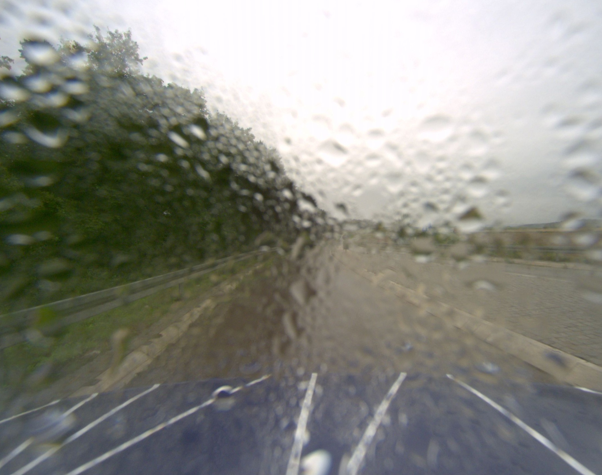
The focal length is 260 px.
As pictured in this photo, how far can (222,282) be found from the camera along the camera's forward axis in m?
9.69

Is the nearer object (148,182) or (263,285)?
(263,285)

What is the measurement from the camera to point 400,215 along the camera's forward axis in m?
39.5

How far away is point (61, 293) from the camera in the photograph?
26.4ft

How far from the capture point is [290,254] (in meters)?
24.4

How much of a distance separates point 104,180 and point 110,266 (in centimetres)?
348

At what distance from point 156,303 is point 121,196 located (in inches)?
273

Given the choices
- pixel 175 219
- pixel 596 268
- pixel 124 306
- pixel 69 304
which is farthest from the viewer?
pixel 175 219

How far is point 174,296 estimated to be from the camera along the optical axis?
6.51 meters

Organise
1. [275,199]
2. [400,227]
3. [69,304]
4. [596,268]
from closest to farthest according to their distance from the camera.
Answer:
[69,304] → [596,268] → [275,199] → [400,227]

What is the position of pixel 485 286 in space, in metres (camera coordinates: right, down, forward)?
(4.79, 1.26, 6.54)

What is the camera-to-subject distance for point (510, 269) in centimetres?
1255

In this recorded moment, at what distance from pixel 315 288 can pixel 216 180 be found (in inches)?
556

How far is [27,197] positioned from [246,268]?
26.8 feet

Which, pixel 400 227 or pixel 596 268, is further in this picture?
pixel 400 227

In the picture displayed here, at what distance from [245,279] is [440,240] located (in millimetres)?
22920

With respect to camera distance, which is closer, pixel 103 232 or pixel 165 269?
pixel 103 232

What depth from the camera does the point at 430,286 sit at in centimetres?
710

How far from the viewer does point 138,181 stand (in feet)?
35.6

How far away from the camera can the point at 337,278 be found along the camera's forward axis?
10.2m

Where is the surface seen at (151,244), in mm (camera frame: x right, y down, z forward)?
(-6578, 303, 12068)

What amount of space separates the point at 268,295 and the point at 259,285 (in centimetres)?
191

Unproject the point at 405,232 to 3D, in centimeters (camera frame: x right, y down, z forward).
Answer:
(1574, -76, 3850)
